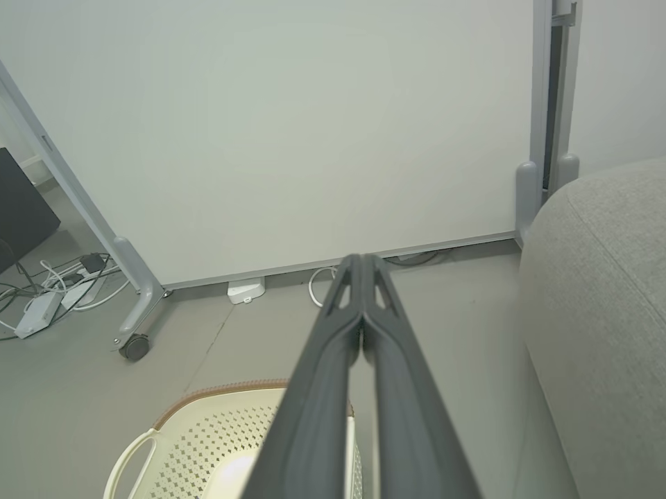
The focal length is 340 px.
**Question:** Depth order question: does the seat near <651, 291> come after the basket near <200, 430> going away from the camera?
1. No 2. Yes
**Answer:** 1. No

**Question:** What's the z-distance of pixel <211, 59> from the camera?
1. 0.611m 2. 0.951m
**Answer:** 1. 0.611m

**Question:** Determine whether pixel <379, 83> or pixel <61, 433> is closer to the camera.
1. pixel <379, 83> 2. pixel <61, 433>
**Answer:** 1. pixel <379, 83>

**Question:** What's the depth to pixel <297, 282>?
1. 6.631m 2. 1.799m 3. 0.937m 4. 3.454m
**Answer:** 3. 0.937m

